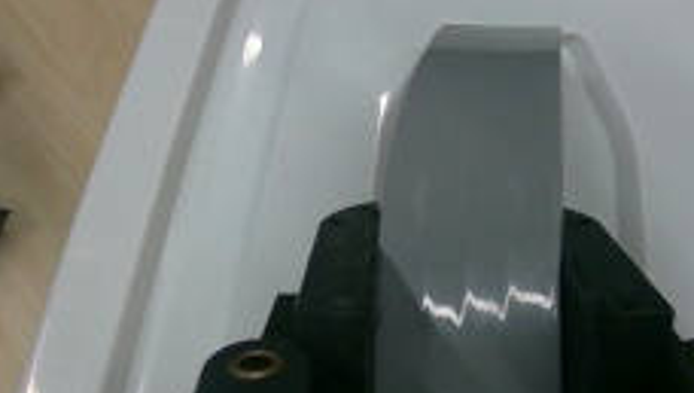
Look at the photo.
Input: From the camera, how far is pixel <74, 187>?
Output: 0.337 meters
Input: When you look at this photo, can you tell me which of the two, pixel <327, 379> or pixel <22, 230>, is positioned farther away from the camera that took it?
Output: pixel <22, 230>
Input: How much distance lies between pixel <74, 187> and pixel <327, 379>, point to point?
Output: 0.296 meters
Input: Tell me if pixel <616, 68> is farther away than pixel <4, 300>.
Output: no
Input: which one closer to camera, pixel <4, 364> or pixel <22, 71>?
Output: pixel <4, 364>
